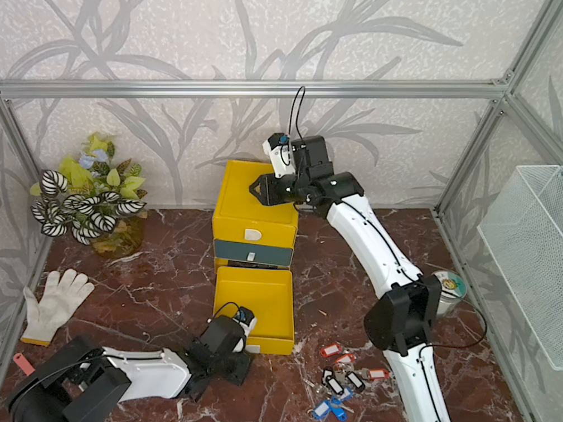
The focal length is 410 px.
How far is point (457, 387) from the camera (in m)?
0.89
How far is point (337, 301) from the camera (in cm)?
103.1
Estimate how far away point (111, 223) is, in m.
0.94
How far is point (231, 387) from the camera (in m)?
0.89
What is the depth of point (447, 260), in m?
1.12
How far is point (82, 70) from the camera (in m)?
0.94
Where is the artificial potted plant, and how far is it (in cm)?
(96, 198), 88.1 cm
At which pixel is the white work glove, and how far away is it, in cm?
(64, 293), 103.4 cm
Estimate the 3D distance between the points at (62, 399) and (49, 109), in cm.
78.1
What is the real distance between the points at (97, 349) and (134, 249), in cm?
63.8
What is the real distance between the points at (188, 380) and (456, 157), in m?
0.97
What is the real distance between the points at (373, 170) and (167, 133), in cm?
59.3
